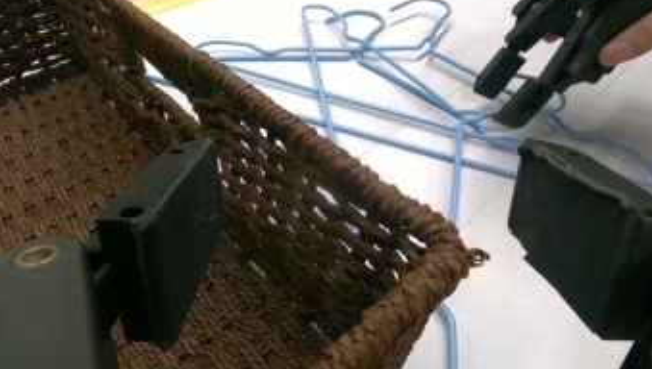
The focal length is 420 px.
> For pixel 545,154 and pixel 41,123, whose distance to the camera is larger?
pixel 41,123
> Need the camera-distance difference: pixel 551,337 minus pixel 343,210. Report lengths in centimetres. Number only.
6.9
> I'm trying to figure out how much farther back pixel 29,218 is than pixel 518,210. Any idea in centimetres? Number only.
15.7
> If you measured straight from pixel 343,210 to pixel 551,337 with a ruler, what would you get in centimetres? Number only.
15.2
> Does the gap between the lens and pixel 522,221 exceed 6.6 cm?
yes
